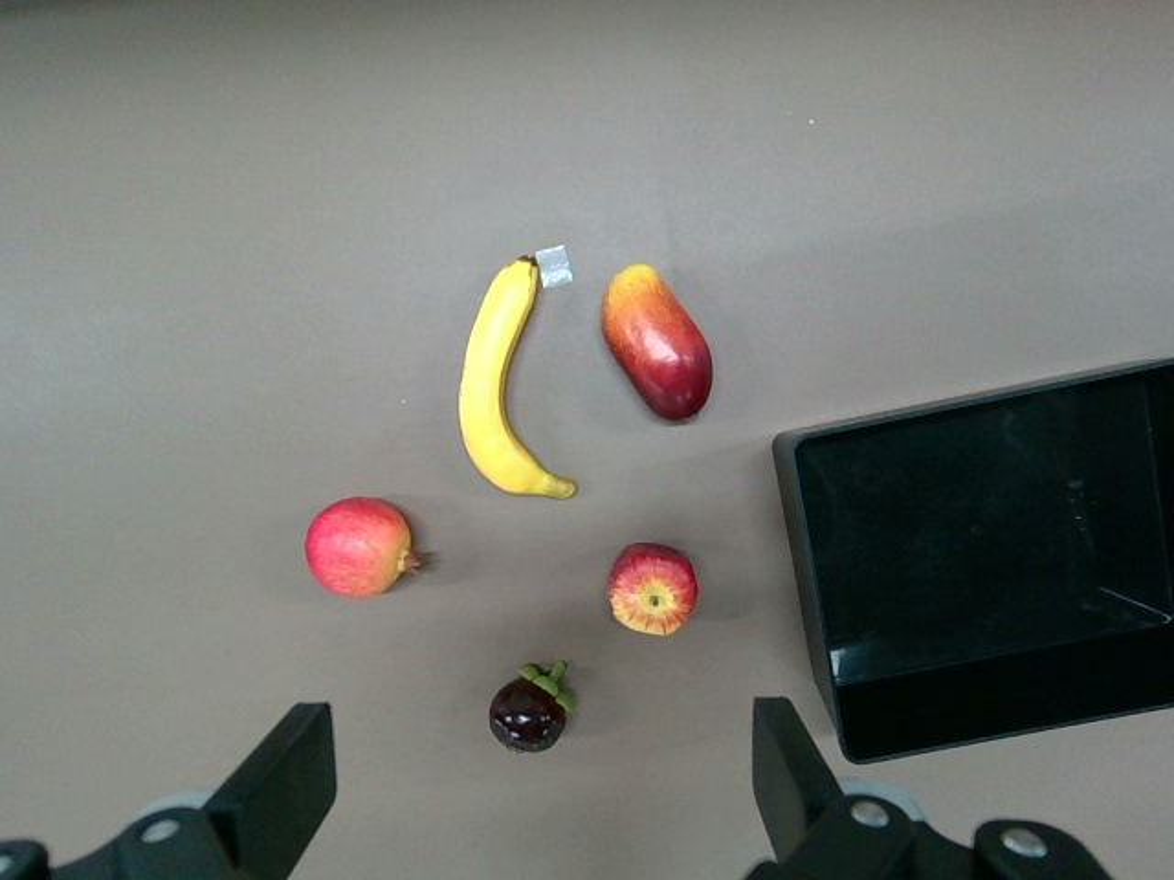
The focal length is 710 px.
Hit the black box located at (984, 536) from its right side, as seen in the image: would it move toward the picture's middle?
Yes.
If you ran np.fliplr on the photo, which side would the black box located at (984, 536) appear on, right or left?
Left.
